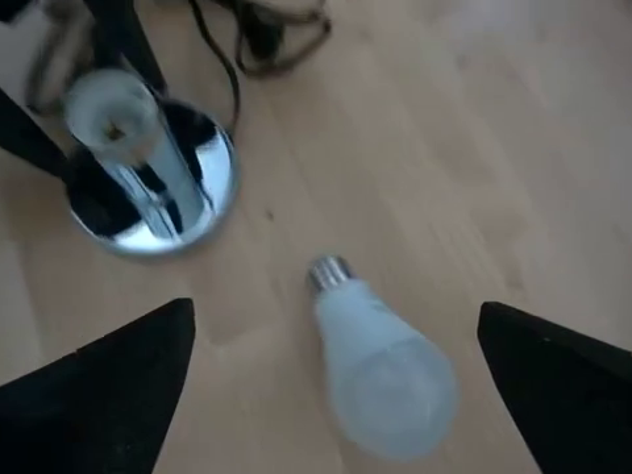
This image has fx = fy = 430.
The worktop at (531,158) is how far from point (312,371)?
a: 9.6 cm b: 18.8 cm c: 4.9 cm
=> b
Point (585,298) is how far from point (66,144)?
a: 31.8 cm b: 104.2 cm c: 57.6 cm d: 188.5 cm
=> a
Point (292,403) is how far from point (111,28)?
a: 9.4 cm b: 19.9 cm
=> b
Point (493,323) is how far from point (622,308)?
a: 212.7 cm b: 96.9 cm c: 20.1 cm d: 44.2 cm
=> c
